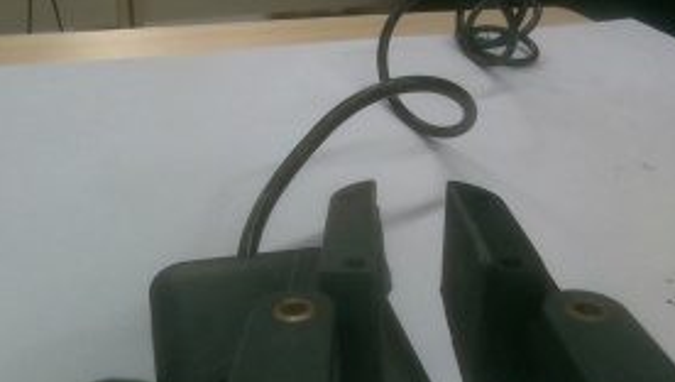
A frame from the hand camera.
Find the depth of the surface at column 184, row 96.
0.326 meters
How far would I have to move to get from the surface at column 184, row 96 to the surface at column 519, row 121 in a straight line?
0.225 meters
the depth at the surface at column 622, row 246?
0.273 meters
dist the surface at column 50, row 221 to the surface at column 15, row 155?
0.053 meters
